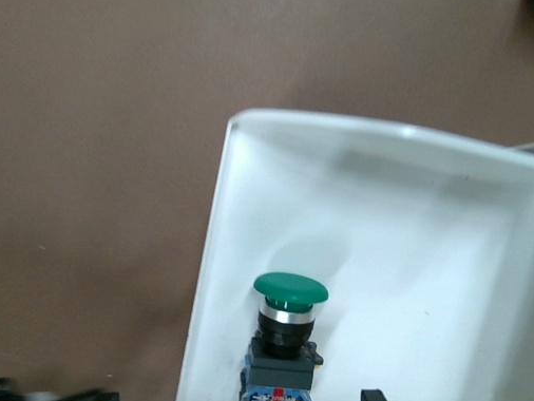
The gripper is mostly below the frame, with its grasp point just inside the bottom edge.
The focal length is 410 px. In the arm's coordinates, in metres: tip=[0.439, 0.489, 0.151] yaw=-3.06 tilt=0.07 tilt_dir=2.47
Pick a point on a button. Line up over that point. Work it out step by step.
Button: at (284, 347)
Spot straight below the gripper: (241, 330)
Error right in the picture ≈ 0.023 m
Error up in the picture ≈ 0.000 m
Picture right, in the arm's axes = (cos(yaw), sin(yaw)) = (cos(-3.06), sin(-3.06)) = (-0.997, -0.082)
Picture up, in the arm's axes = (-sin(yaw), cos(yaw)) = (0.082, -0.997)
Move = error right · picture right + error up · picture up = 0.023 · (-0.997, -0.082) + 0.000 · (0.082, -0.997) = (-0.023, -0.002) m
Goal = tip + move = (0.439, 0.489) + (-0.023, -0.002) = (0.416, 0.487) m
Length of the move = √((-0.023)² + (-0.002)²) = 0.023 m
Lined up before the move (within 0.02 m)? 0.023 ≥ 0.02, so no
